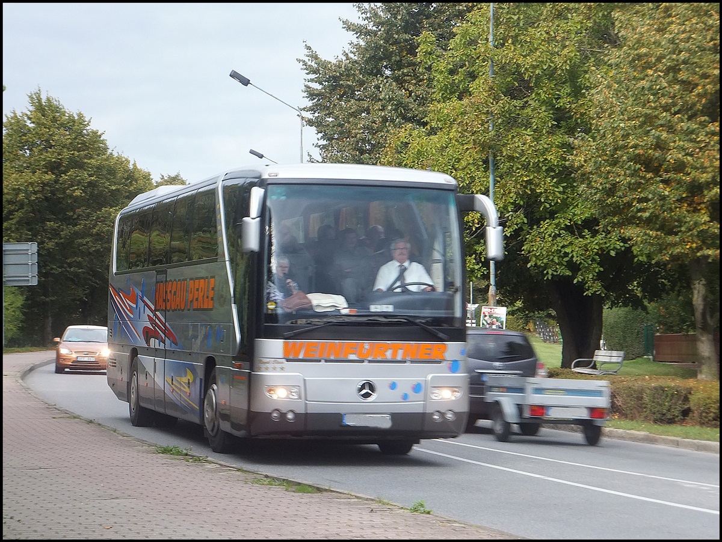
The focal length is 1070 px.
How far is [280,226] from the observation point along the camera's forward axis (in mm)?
12516

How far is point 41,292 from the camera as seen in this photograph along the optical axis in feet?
222

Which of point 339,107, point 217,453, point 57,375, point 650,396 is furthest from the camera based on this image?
point 339,107

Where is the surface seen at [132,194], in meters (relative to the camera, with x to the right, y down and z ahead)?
(-16.00, -5.37, 75.00)

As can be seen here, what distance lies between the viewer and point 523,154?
2756 cm

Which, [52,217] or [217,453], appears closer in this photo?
[217,453]

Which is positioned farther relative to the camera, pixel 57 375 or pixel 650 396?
pixel 57 375

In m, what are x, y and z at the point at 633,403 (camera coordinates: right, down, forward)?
(4.41, 2.14, 17.30)

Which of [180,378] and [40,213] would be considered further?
[40,213]

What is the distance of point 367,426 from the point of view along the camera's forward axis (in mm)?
12406

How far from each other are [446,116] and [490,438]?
1471cm

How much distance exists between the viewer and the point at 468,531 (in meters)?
7.93

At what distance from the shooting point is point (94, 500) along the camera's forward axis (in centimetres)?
903

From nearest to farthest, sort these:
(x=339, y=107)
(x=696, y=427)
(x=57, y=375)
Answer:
(x=696, y=427), (x=57, y=375), (x=339, y=107)

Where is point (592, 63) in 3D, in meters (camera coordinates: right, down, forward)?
(2.44, -2.18, 11.26)

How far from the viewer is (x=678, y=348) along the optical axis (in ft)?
138

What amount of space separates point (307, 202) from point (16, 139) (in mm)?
57296

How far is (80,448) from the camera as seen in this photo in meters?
13.6

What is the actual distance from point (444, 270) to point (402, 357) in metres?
1.16

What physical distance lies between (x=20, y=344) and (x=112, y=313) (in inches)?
1919

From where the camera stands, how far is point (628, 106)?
15.9m

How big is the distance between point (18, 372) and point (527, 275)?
1695cm

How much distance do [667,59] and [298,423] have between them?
5647 mm
